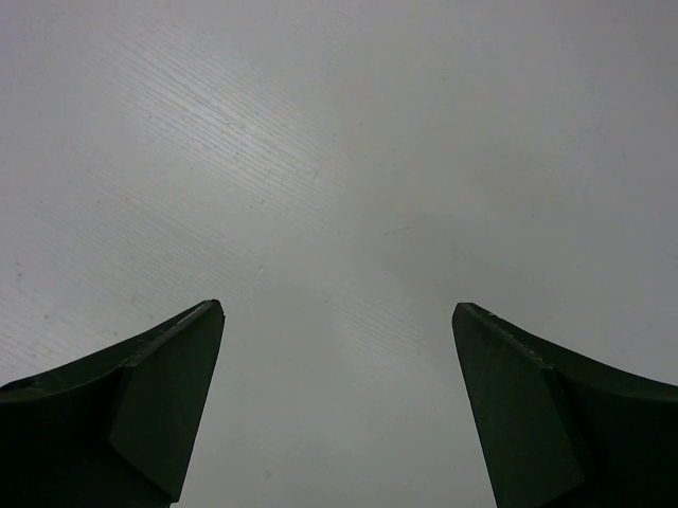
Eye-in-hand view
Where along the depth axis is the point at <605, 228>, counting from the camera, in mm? 341 millimetres
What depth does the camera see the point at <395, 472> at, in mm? 301 millimetres
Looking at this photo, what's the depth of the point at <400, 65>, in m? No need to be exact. 0.34 metres
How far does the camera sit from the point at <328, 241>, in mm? 315 millimetres
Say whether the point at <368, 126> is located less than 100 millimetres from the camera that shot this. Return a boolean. False
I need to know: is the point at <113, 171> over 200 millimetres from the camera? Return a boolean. True
